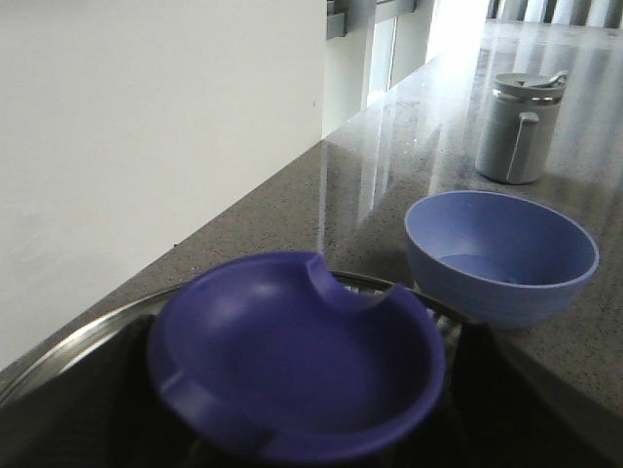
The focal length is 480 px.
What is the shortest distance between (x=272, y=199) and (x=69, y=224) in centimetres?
25.3

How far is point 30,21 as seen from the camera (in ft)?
0.938

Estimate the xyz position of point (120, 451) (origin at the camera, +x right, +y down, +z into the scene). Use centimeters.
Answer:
(-3.5, 4.3, 8.7)

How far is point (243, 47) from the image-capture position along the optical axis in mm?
489

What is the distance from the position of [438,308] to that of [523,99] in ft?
1.513

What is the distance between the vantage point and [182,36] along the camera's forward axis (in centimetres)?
40.5

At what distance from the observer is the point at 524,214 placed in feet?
1.431

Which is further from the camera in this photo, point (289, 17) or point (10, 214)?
point (289, 17)

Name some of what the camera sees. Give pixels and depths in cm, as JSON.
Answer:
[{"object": "dark-blue dish", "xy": [292, 356], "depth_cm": 11.1}, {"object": "grey lidded jug", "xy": [521, 126], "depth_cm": 57.4}]

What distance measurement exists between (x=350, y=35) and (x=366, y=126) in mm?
821

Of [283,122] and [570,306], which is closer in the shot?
[570,306]

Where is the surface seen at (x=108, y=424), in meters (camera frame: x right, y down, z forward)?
(-0.034, 0.035, 0.082)

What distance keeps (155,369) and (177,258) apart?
1.217ft

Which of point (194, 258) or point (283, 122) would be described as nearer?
point (194, 258)

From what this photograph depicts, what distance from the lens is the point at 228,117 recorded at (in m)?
0.497

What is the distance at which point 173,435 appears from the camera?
0.116 m

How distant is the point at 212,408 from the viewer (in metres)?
0.090

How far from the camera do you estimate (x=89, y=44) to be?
12.81 inches
